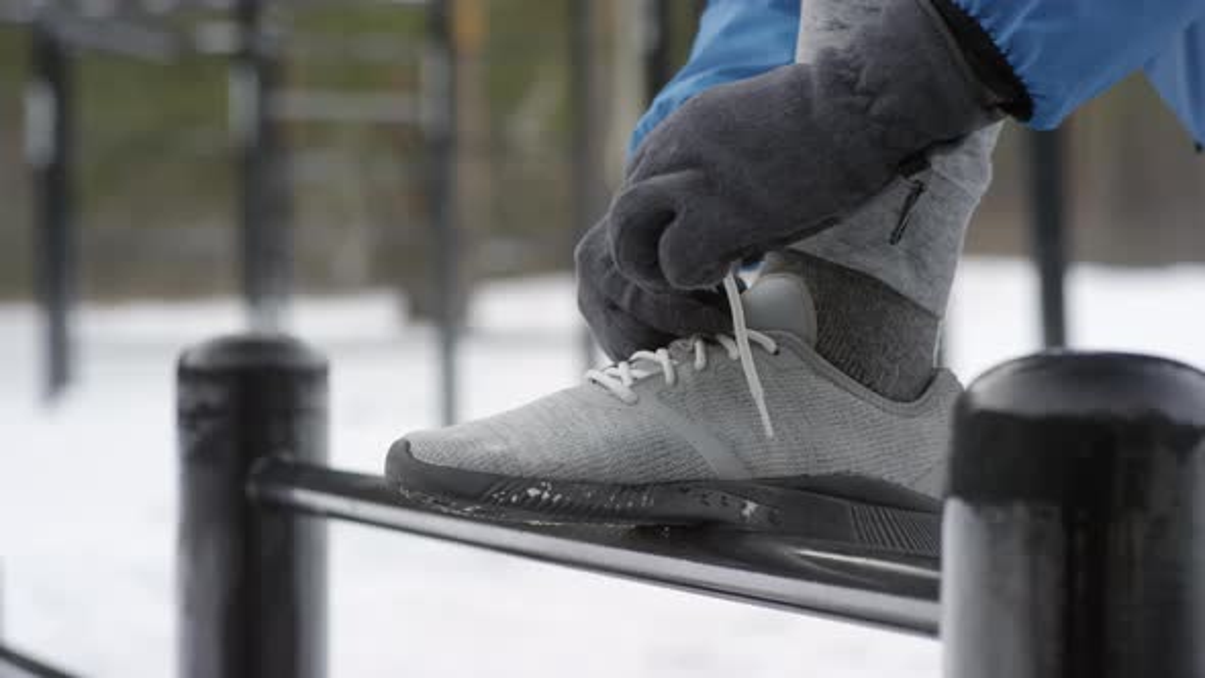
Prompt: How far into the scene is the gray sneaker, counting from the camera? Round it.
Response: Somewhere near 97 cm.

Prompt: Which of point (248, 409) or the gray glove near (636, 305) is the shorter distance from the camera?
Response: The gray glove near (636, 305) is in front.

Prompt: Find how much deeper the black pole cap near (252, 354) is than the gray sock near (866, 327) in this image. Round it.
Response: It's 20 cm farther away.

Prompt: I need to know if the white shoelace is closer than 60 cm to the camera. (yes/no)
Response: No.

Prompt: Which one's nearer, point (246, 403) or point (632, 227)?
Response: Point (632, 227) is nearer the lens.

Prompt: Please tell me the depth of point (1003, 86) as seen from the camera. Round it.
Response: 89 cm.

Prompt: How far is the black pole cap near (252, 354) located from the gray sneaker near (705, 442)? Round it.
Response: Estimated: 39 cm.

